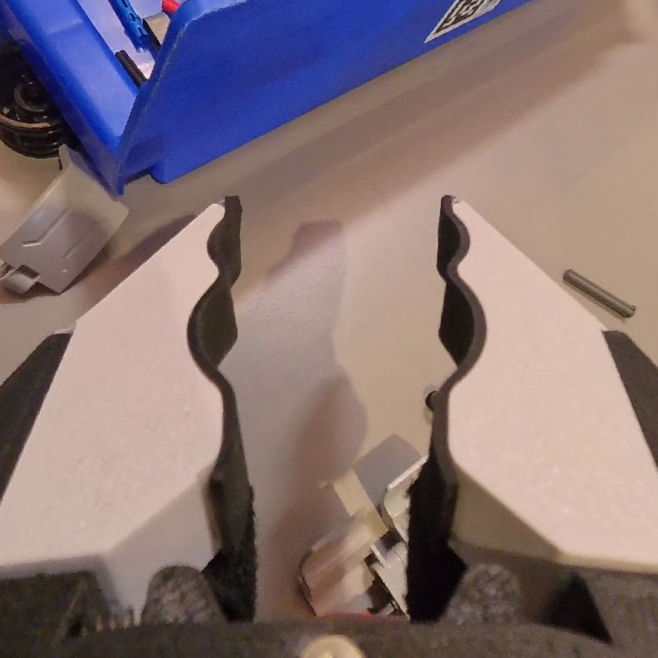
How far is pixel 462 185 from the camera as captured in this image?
0.233 metres

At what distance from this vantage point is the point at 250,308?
0.202 metres

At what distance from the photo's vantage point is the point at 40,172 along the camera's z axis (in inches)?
7.52

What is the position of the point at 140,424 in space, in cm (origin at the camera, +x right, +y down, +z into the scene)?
(-2.4, 1.1, 7.9)

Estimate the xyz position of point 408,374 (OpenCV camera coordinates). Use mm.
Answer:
(28, 14, 212)

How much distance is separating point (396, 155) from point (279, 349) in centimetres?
9.0

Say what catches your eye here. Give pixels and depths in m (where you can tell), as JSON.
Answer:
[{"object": "table", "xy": [514, 165], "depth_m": 0.242}, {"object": "short dark axle", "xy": [598, 293]}]

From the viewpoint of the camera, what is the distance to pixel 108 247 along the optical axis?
0.193 meters

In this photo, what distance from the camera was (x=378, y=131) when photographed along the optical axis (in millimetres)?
228

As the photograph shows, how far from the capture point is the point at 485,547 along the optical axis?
0.074 meters

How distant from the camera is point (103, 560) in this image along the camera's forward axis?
0.215 feet

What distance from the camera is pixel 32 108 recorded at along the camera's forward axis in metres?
0.180
